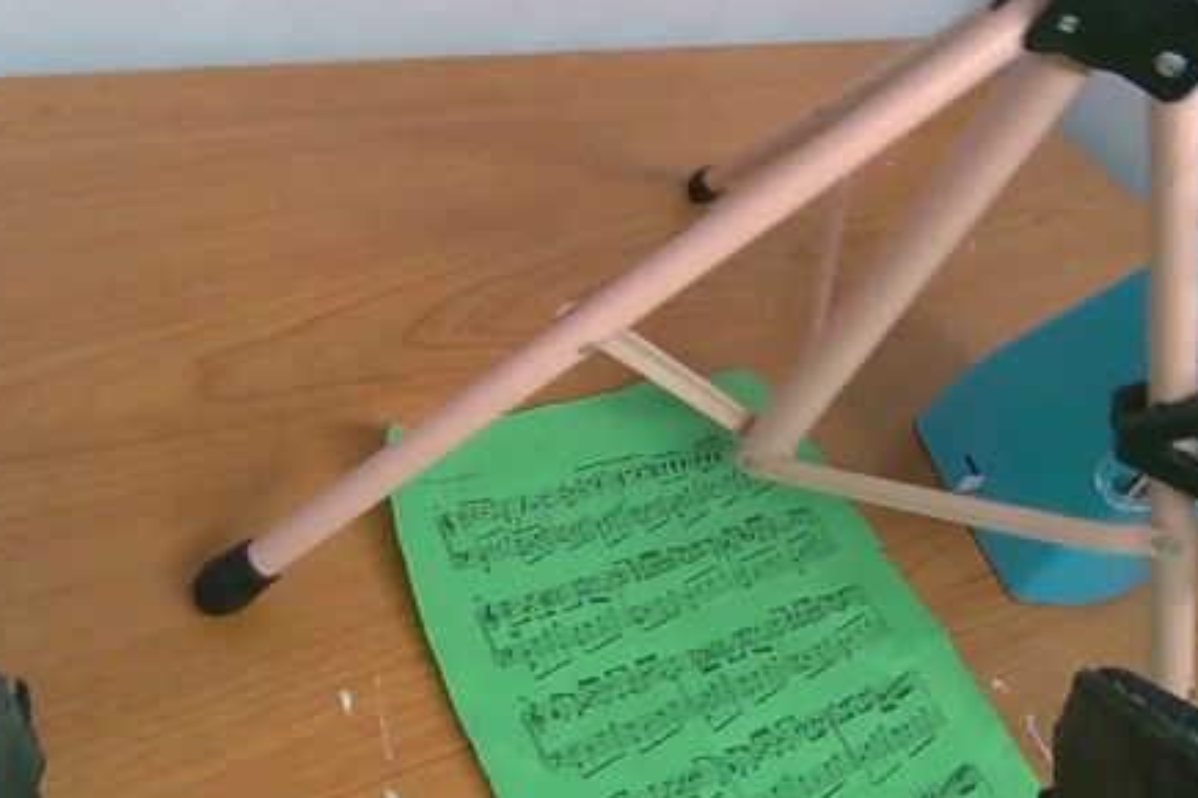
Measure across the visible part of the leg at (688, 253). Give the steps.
True span ~ 30.8 cm
Edges: (199, 606), (1042, 0)
Span in pixels = sqrt((1042 - 199)**2 + (606 - 0)**2) = 1038 px
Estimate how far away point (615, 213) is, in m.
0.577
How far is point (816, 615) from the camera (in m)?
0.438
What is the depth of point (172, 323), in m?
0.438
